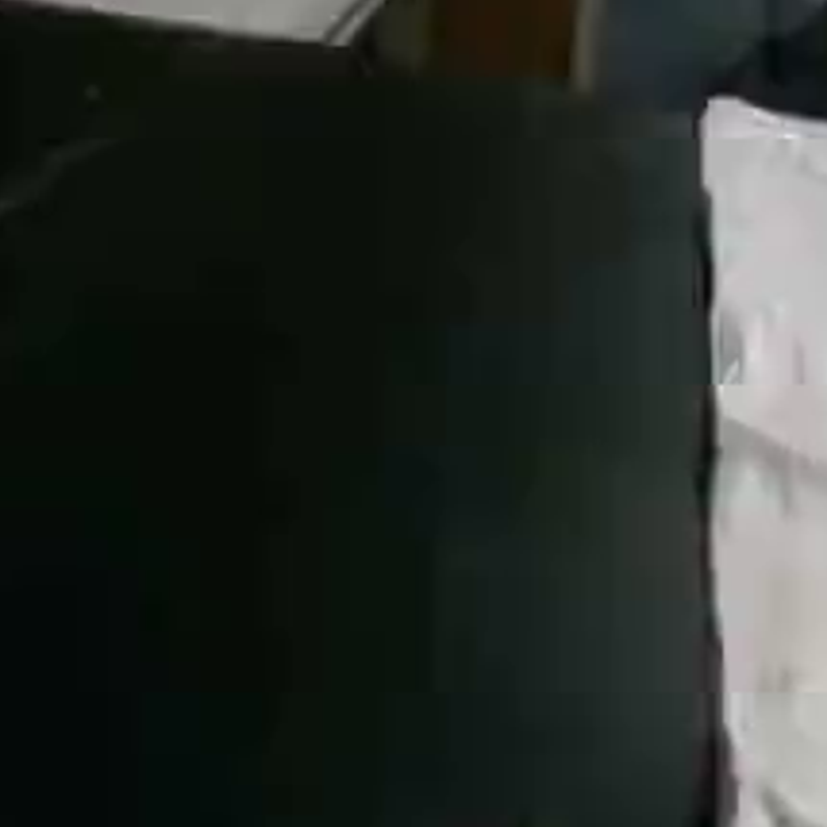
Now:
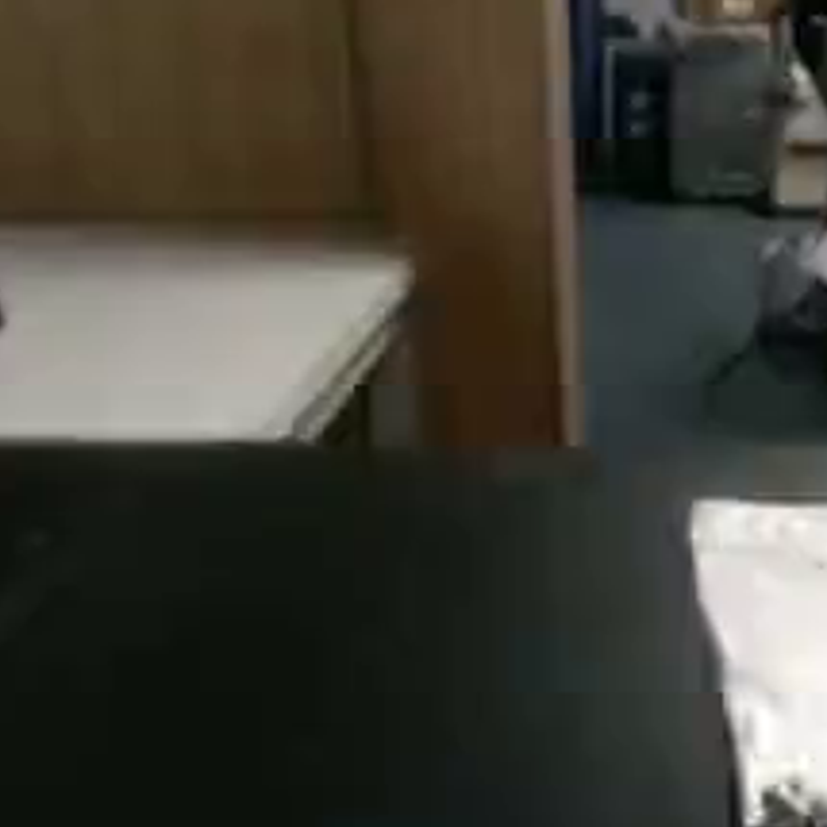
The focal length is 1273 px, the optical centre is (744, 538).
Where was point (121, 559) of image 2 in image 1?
[173, 123]
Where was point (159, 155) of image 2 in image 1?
out of view
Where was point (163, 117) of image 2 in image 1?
out of view
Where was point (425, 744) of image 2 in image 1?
[459, 306]
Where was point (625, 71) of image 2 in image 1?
out of view
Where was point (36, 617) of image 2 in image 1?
[100, 160]
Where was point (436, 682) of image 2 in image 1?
[469, 261]
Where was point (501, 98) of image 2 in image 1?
out of view
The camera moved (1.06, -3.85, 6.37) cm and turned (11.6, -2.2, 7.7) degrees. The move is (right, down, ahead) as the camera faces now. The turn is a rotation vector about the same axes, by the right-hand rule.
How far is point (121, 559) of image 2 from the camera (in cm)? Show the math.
Same point in image 1: (173, 123)
Lens distortion: small
With the camera's turn undone = (173, 123) rotated by (-11.6, 2.2, -7.7) degrees = (220, 469)
Parallax in x = 220 - 121 = 99 px
Pixels from centre = 220 - 744 = -524 px
Depth = (focal length · move right - pixels from centre · move ahead) / parallax = (1273 · 1.06 - (-524) · 6.37) / 99 = (1349.38 - (-3337.88)) / 99 = 4687.26 / 99 = 47.3 cm
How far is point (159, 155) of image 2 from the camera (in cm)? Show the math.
Same point in image 1: out of view, so can't triangulate
Estimated depth ≈ 122.1 cm
